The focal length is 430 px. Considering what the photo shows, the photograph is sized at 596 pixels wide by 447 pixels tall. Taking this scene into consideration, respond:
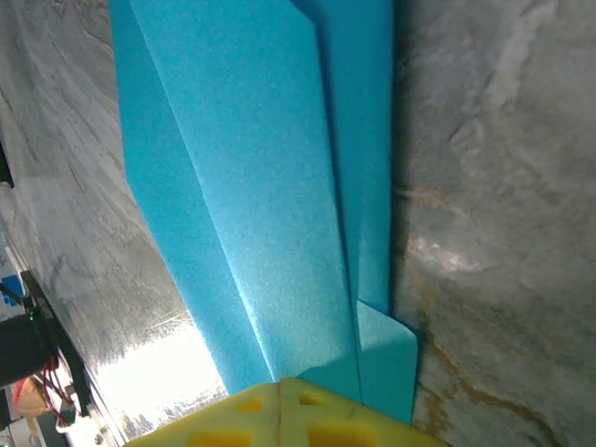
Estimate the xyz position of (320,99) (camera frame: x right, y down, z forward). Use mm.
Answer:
(3, -19, 68)

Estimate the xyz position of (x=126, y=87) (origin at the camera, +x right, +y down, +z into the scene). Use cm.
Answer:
(-4.9, -3.8, 12.1)

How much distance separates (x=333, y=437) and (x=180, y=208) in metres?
0.069

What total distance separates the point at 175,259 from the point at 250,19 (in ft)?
0.236

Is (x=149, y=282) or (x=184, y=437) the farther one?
(x=149, y=282)

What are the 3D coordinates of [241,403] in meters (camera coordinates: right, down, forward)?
(-0.011, 0.033, 0.079)

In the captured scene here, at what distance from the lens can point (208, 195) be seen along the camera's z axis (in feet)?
0.325

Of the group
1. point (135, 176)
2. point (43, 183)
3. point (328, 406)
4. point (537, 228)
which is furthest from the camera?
point (43, 183)

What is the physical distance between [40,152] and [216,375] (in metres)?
0.197

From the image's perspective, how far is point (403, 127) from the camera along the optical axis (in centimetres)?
5.7

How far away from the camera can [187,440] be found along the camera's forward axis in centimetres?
6.6

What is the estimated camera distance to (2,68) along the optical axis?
0.886ft

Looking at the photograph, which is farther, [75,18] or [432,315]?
[75,18]

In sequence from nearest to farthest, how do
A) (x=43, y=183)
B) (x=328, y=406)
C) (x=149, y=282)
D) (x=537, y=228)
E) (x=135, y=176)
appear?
(x=537, y=228) < (x=328, y=406) < (x=135, y=176) < (x=149, y=282) < (x=43, y=183)

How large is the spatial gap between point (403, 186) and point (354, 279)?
1.9 cm

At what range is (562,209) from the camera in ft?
0.148

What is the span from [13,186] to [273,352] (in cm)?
39.0

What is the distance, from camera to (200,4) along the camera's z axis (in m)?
0.085

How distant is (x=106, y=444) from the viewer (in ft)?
1.139

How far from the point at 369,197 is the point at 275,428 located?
4.0 centimetres

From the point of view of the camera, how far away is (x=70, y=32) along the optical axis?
148 mm

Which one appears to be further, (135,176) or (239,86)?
(135,176)

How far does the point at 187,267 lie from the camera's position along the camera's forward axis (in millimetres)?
119
